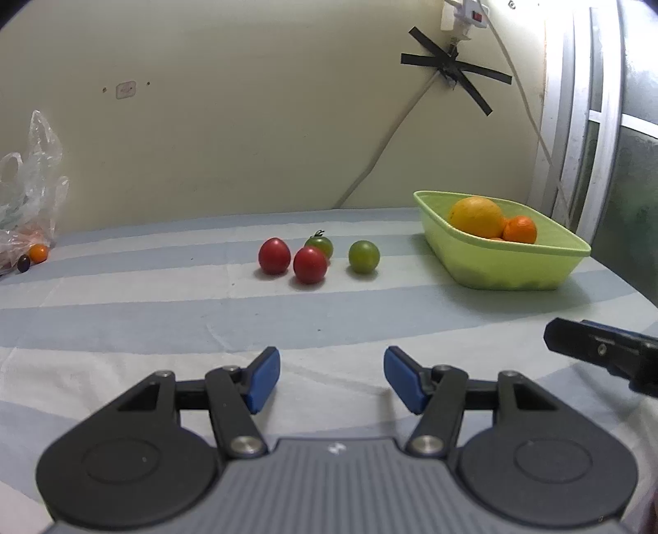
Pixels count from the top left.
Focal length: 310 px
depth from camera for the point at (380,76)
A. 0.655 m
B. 1.095 m
C. 0.391 m
D. 0.234 m
Answer:
C. 0.391 m
Please tell me the depth of the point at (412,479) as seen from the camera.
A. 0.026 m
B. 0.168 m
C. 0.049 m
D. 0.091 m
Answer:
C. 0.049 m
Which one is less deep in the scene, the point at (256,226) or the point at (381,392)?
A. the point at (381,392)
B. the point at (256,226)
Answer:
A. the point at (381,392)
